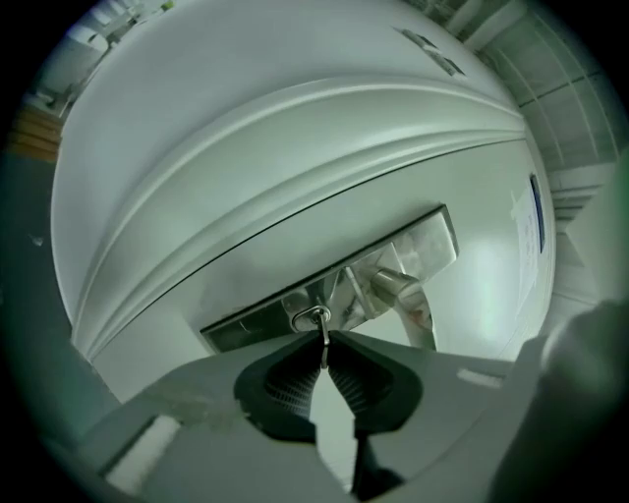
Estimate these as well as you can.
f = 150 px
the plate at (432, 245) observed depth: 0.14 m
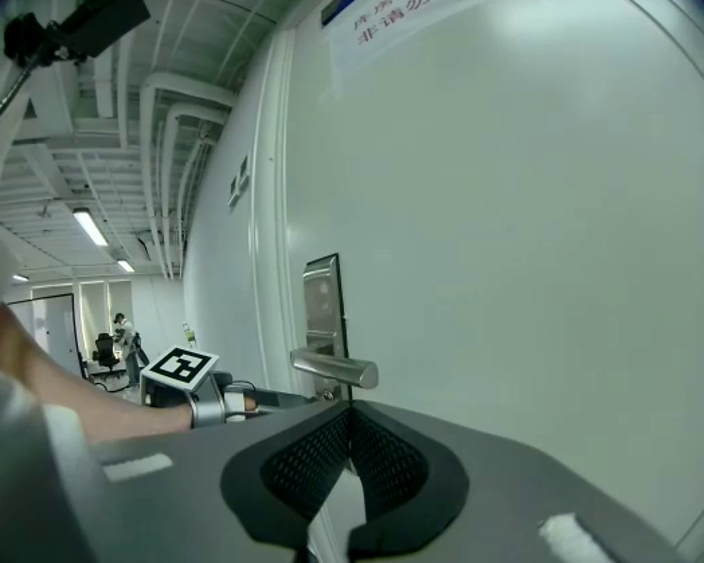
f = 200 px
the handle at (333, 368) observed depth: 0.17 m
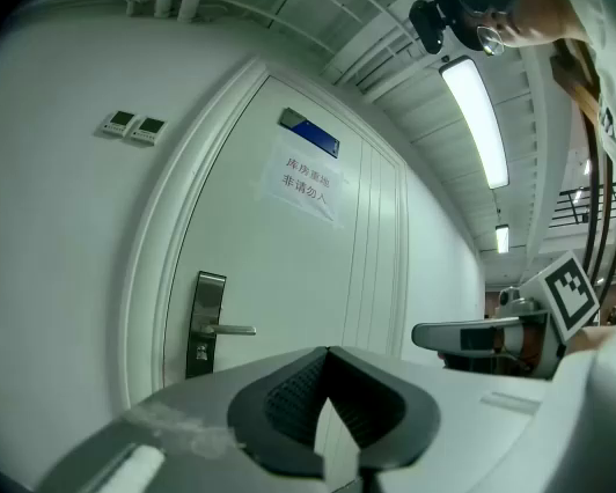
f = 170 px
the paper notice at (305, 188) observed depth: 0.62 m
